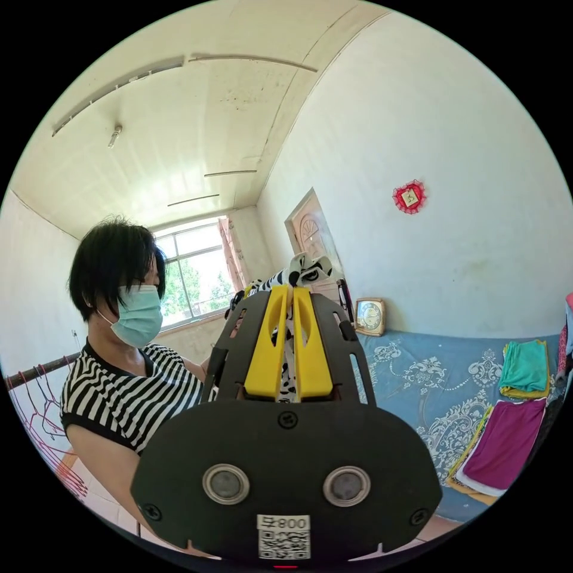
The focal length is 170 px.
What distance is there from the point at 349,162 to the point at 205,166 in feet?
6.057

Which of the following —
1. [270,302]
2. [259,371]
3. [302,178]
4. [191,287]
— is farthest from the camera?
[191,287]

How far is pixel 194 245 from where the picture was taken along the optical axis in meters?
3.103

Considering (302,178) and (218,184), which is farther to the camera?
(218,184)

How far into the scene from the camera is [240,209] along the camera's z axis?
3.224 m

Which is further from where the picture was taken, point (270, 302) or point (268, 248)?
point (268, 248)

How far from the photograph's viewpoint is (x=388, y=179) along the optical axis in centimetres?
86.1

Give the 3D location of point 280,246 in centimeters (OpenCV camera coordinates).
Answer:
(-9.5, -76.9, 283.6)

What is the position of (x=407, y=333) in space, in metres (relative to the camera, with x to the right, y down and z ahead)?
(0.926, 0.323, 1.046)

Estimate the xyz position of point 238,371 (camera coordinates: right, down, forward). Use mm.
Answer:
(-20, 34, 64)

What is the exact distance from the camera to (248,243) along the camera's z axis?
319.7 cm

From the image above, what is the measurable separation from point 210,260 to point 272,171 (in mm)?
2044

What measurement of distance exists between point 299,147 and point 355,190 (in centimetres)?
102.8

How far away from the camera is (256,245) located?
10.664 ft

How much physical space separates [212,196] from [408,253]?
298.5 centimetres

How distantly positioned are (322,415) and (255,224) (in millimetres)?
3596

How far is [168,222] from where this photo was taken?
8.882 ft

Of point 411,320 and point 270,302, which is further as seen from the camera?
point 411,320

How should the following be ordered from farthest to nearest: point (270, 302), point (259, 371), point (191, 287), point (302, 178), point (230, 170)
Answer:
point (191, 287)
point (230, 170)
point (302, 178)
point (270, 302)
point (259, 371)

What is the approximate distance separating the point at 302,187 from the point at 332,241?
77.4 cm

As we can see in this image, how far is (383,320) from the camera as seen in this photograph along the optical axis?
3.918ft

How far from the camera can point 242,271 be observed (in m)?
3.020

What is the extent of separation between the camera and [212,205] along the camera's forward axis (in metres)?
2.789
